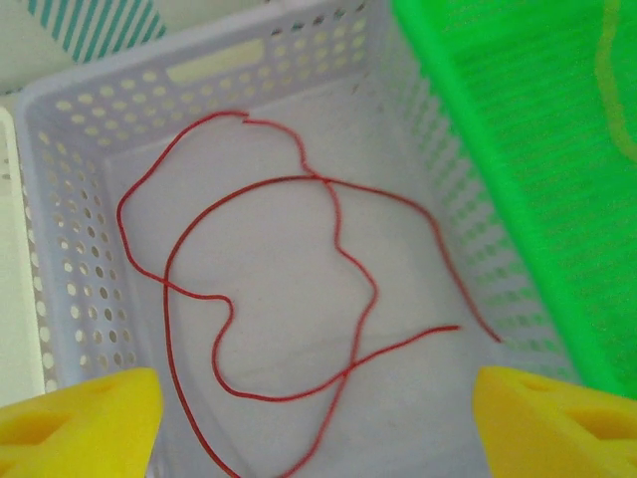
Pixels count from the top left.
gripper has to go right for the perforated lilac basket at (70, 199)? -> no
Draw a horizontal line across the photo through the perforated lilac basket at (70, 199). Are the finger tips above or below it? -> The finger tips appear below the perforated lilac basket at (70, 199) in the photo.
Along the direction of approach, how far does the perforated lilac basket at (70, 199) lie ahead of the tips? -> Around 6.8 inches forward.
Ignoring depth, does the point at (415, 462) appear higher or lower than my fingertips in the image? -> The point at (415, 462) is lower in the image.
